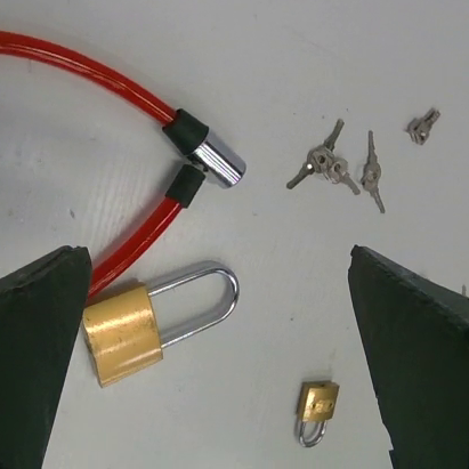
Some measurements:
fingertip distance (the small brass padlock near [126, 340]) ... 6 inches
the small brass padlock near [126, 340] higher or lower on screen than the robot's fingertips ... lower
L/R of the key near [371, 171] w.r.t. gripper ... right
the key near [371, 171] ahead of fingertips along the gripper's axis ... 7 inches
